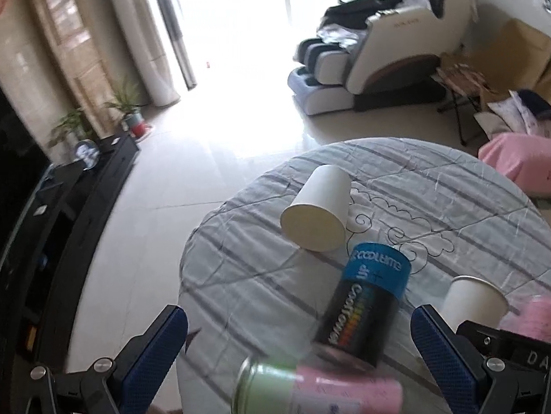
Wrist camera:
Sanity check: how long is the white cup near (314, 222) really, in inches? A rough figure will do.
Probably 4 inches.
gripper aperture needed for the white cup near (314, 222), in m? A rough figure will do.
My estimate is 0.06 meters.
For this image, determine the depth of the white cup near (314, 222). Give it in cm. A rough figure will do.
Roughly 28 centimeters from the viewpoint.
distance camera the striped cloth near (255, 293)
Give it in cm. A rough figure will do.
Somewhere near 29 centimeters.
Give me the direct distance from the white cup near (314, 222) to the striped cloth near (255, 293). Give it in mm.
About 102 millimeters.
